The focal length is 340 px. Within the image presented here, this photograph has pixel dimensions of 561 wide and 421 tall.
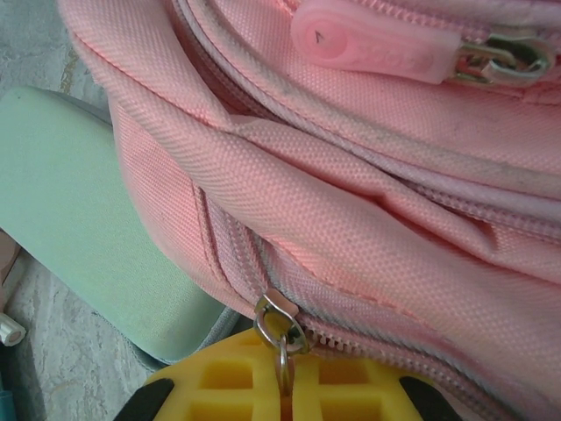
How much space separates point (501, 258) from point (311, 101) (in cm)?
4.5

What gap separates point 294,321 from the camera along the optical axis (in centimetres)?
6.5

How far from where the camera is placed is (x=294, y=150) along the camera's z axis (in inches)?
2.51

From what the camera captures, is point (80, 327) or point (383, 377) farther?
point (80, 327)

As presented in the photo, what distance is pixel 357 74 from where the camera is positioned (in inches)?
2.61

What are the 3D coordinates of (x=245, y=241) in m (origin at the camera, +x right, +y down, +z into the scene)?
(-0.007, 0.006, 0.070)

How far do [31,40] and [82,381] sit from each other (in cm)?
25.2

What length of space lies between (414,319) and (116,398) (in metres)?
0.169

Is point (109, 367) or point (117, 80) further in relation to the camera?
point (109, 367)

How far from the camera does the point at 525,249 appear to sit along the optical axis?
2.39 inches

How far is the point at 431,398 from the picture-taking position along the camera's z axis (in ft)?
0.183

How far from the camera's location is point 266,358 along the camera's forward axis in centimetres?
6.7

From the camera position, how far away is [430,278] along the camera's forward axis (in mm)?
58

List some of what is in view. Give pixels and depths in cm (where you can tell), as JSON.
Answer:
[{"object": "pencil case", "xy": [79, 219]}, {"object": "backpack", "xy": [351, 174], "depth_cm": 6.3}]

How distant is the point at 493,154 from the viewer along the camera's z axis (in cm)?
6.0

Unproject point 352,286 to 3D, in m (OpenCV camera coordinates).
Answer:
(0.013, 0.014, 0.064)

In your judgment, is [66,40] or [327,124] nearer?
[327,124]

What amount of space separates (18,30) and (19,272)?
19.7cm
